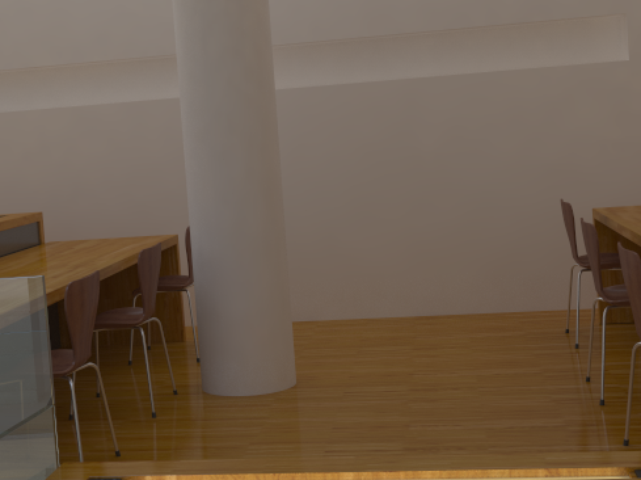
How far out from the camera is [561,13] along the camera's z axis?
6646 millimetres

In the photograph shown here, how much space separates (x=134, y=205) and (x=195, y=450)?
299 centimetres

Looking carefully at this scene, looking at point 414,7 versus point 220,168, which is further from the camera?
point 414,7

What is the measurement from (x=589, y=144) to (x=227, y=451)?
3362 mm

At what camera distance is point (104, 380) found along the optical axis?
5561 mm

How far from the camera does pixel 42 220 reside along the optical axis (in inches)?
256

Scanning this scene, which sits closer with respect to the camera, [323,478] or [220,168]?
[323,478]

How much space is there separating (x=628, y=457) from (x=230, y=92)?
249 cm

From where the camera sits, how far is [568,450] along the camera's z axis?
402 centimetres

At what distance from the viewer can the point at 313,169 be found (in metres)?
6.86

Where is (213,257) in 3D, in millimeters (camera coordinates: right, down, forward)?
(-469, 77, 5048)

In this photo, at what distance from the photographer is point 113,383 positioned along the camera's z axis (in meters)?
5.49

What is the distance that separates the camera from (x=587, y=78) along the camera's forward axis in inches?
262

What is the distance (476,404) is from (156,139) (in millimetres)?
3007

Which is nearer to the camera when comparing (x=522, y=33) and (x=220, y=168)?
(x=220, y=168)

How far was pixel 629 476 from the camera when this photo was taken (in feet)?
9.90

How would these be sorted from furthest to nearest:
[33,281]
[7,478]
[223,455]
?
1. [223,455]
2. [33,281]
3. [7,478]

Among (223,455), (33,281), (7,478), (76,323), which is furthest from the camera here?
(223,455)

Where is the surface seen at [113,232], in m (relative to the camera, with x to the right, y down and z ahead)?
(-1.26, -0.04, 7.02)

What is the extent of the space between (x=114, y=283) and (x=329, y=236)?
1.30 meters

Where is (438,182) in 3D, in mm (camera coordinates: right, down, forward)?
(674, -331, 6803)

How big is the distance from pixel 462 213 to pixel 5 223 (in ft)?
8.53

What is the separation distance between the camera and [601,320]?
6285 millimetres
